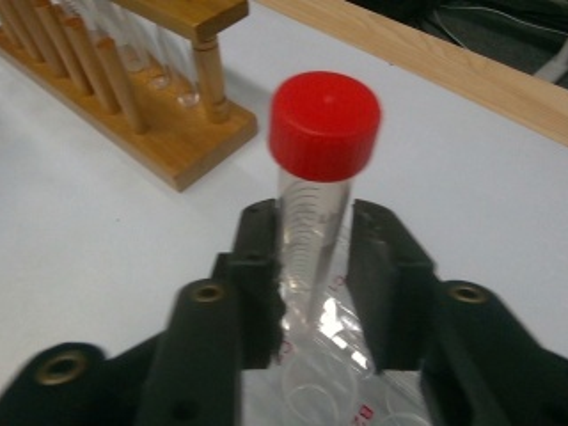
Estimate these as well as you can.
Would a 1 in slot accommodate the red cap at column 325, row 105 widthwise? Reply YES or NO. YES.
